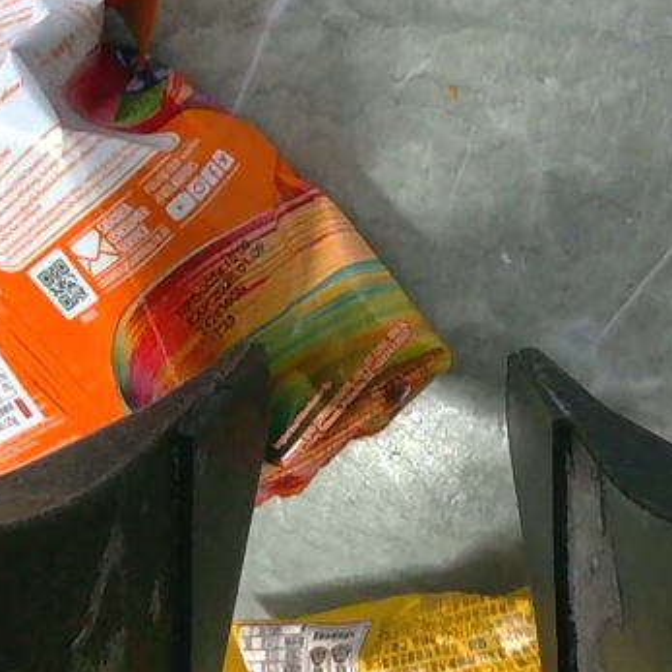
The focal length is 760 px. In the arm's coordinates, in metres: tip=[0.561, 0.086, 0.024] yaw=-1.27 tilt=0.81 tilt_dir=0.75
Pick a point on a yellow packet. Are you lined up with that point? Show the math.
Yellow packet: pixel (444, 665)
Where the gripper would land if lowered straight down: (401, 353)
Gap right in the image ≈ 0.014 m
Gap up in the image ≈ -0.057 m
Image right, in the arm's axes = (cos(yaw), sin(yaw)) = (cos(-1.27), sin(-1.27)) = (0.296, -0.955)
Image up, in the arm's axes = (-sin(yaw), cos(yaw)) = (0.955, 0.296)
Move = gap right × image right + gap up × image up = 0.014 × (0.296, -0.955) + (-0.057) × (0.955, 0.296) = (-0.050, -0.030) m
Target = tip + move = (0.561, 0.086) + (-0.050, -0.030) = (0.511, 0.056) m
Length of the move = √((-0.050)² + (-0.030)²) = 0.058 m
Lined up (within 0.02 m)? 0.058 ≥ 0.02, so no
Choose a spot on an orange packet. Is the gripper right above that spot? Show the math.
Orange packet: pixel (43, 233)
Where the gripper would land if lowered straight down: (401, 353)
Gap right in the image ≈ -0.055 m
Gap up in the image ≈ 0.024 m
Image right, in the arm's axes = (cos(yaw), sin(yaw)) = (cos(-1.27), sin(-1.27)) = (0.296, -0.955)
Image up, in the arm's axes = (-sin(yaw), cos(yaw)) = (0.955, 0.296)
Move = gap right × image right + gap up × image up = -0.055 × (0.296, -0.955) + 0.024 × (0.955, 0.296) = (0.007, 0.060) m
Target = tip + move = (0.561, 0.086) + (0.007, 0.060) = (0.568, 0.146) m
Length of the move = √(0.007² + 0.060²) = 0.060 m
Lined up (within 0.02 m)? 0.060 ≥ 0.02, so no
